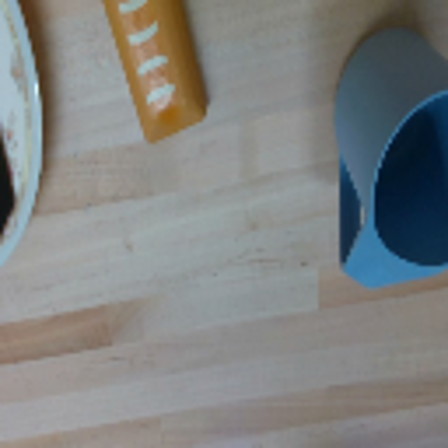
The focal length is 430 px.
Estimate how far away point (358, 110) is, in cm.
26.3
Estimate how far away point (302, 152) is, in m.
0.321
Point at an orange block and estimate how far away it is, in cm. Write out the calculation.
Pixel: (155, 43)
Endpoints: (128, 72), (195, 53)
Size in the image = √((195 - 128)² + (72 - 53)²) = 70 px
True size ≈ 4.4 cm
Distance = focal length × true size / size in the image = 430 × 4.4 / 70 = 27.0 cm
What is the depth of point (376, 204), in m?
0.282
